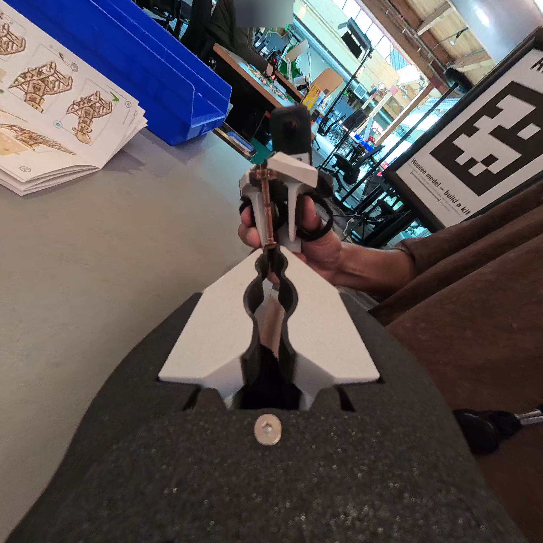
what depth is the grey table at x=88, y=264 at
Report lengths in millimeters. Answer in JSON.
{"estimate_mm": 190}
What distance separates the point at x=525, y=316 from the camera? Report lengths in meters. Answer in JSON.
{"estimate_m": 0.200}
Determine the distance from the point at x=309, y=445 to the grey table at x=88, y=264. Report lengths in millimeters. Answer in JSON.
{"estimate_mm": 218}
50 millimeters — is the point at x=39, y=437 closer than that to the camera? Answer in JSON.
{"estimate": false}
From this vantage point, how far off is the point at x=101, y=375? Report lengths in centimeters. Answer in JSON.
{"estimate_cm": 15.1}
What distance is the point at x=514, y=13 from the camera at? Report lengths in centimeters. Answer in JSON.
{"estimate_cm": 251.7}
